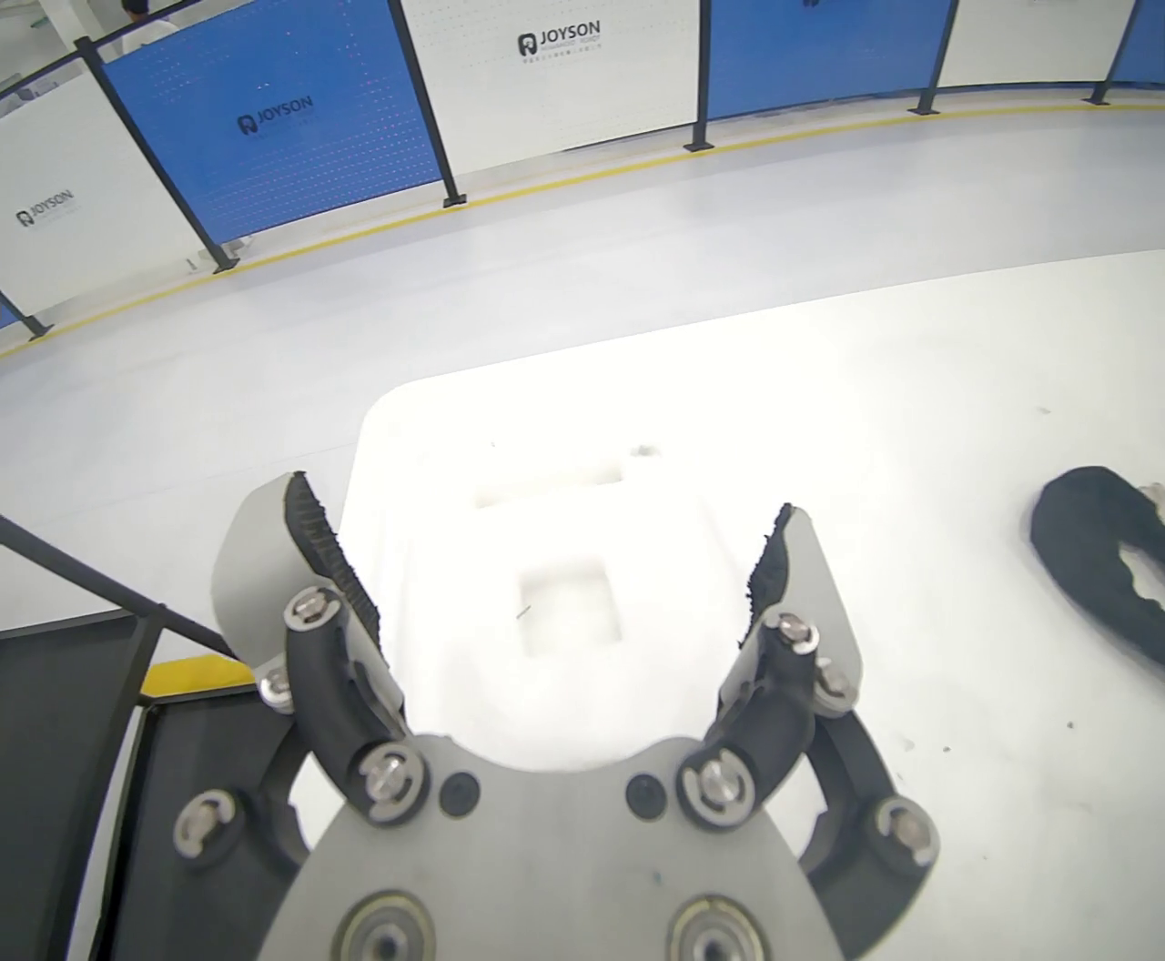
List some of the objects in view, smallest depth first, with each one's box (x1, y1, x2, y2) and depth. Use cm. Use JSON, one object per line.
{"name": "blue partition panel", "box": [107, 0, 440, 242], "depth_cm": 195.1}
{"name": "white partition panel", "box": [403, 0, 699, 173], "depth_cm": 203.9}
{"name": "blue partition panel", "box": [709, 0, 950, 118], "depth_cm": 209.1}

